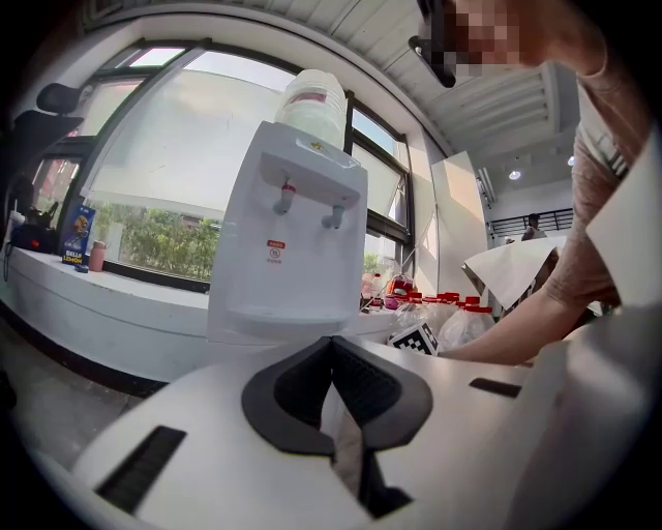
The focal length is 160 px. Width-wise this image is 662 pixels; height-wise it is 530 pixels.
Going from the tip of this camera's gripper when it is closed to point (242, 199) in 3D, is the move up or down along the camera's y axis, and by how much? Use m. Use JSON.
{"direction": "up", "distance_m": 0.161}

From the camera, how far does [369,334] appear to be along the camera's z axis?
732mm

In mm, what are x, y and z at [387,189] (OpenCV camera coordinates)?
(591, -745, 1476)

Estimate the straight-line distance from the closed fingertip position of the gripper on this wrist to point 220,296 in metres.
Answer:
0.204

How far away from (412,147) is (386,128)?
40.8cm

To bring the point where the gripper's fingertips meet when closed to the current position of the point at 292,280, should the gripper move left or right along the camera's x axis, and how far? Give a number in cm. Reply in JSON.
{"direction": "left", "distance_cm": 8.2}

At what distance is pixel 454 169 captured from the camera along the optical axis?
112.5cm

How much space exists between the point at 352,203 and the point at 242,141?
95.7 cm

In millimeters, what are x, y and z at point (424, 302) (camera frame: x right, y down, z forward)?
(498, 215, 737)

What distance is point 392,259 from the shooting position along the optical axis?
1557 mm

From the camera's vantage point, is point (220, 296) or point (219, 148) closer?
point (220, 296)

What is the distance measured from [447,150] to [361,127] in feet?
5.207

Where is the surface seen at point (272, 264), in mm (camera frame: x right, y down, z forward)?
(-108, 4, 283)

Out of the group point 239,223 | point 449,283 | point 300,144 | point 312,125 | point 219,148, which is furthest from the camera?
point 449,283

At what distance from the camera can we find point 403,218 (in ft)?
5.000

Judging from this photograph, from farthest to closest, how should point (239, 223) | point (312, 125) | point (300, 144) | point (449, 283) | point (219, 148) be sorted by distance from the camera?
1. point (449, 283)
2. point (219, 148)
3. point (312, 125)
4. point (300, 144)
5. point (239, 223)

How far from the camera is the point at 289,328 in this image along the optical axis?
9.77 inches

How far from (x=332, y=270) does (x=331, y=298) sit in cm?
6.1

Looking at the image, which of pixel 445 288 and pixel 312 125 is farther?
pixel 445 288

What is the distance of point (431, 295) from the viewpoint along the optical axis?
121.2cm

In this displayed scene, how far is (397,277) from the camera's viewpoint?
3.680 feet

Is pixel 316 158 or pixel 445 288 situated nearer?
pixel 316 158

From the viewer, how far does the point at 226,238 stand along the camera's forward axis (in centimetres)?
22.1

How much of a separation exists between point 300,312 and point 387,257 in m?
1.395

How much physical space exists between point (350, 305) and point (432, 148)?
7.810ft

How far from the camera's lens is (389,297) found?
41.64 inches

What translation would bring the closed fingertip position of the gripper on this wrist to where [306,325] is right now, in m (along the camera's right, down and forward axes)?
(-0.049, 0.059, 0.152)
